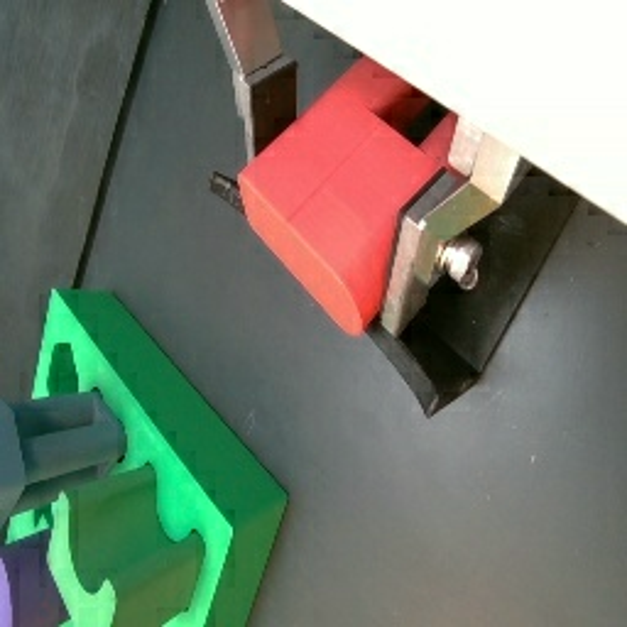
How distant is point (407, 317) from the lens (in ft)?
0.45

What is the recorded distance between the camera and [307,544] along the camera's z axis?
230 millimetres

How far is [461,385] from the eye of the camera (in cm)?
14.2

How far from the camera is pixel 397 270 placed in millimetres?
125

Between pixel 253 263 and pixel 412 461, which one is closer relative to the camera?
pixel 412 461

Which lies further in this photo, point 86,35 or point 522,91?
point 86,35

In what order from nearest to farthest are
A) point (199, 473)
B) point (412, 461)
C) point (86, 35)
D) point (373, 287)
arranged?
1. point (373, 287)
2. point (412, 461)
3. point (199, 473)
4. point (86, 35)

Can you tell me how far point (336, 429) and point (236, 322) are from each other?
0.09 m

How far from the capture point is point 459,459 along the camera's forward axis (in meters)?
0.18

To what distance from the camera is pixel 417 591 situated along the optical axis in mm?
193

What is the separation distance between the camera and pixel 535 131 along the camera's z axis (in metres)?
0.06

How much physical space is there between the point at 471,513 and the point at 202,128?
259 mm

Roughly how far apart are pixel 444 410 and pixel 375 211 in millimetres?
89

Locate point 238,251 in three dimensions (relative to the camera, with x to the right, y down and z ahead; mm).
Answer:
(-46, -34, 265)

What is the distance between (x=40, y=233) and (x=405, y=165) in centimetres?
35.6

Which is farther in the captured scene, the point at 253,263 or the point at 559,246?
the point at 253,263

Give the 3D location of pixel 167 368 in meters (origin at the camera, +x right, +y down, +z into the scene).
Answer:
(-0.105, 0.030, 0.290)

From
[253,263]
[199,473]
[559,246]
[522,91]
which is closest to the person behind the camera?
[522,91]

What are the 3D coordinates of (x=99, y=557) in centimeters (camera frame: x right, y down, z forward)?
(-10.7, 9.3, 19.6)

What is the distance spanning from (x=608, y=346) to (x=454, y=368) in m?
0.06

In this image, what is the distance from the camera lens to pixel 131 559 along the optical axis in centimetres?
20.4

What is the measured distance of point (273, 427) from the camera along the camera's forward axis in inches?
9.68

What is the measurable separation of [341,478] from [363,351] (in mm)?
56
